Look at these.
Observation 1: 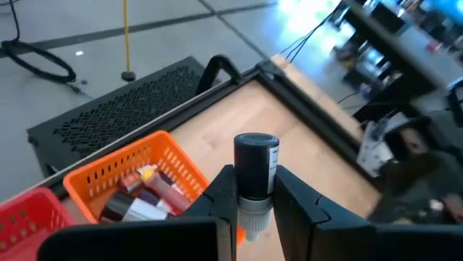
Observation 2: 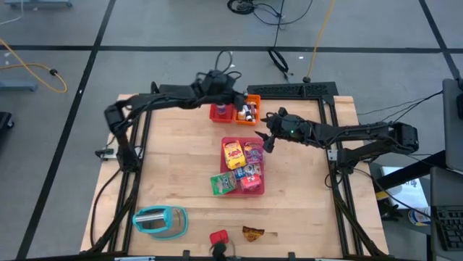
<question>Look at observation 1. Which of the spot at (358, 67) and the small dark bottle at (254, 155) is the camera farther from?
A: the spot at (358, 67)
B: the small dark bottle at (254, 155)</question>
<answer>A</answer>
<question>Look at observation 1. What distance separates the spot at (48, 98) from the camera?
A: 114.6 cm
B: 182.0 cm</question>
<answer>A</answer>
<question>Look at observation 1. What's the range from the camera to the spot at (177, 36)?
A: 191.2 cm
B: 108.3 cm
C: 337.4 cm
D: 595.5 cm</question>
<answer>A</answer>
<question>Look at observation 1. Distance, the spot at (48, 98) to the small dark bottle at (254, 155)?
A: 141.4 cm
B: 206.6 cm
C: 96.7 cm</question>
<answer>A</answer>
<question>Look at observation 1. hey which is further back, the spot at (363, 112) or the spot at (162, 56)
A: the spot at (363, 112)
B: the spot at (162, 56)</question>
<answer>B</answer>
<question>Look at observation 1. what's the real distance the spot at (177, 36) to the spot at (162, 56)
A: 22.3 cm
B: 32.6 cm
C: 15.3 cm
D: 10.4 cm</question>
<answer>B</answer>
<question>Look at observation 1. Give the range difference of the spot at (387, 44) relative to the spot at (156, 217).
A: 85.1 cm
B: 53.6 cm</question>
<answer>B</answer>
